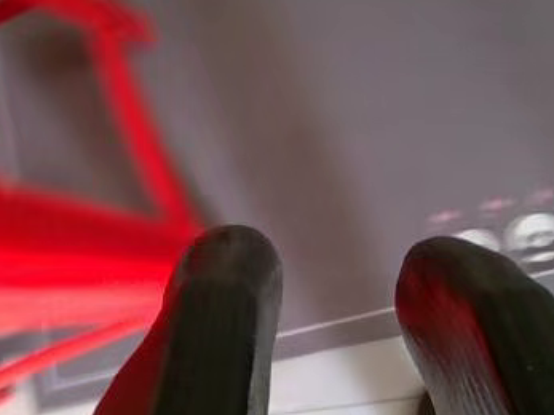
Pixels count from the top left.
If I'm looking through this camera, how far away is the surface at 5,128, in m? The camera is 0.676 meters from the surface at 5,128.
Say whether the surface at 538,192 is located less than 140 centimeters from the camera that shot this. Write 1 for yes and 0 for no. 1
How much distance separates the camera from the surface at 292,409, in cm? About 63.9 centimeters.
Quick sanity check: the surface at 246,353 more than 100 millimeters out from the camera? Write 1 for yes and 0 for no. 0
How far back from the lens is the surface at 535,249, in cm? Looks like 61.0 centimeters.
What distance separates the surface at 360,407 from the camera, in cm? Close to 63.0 centimeters.
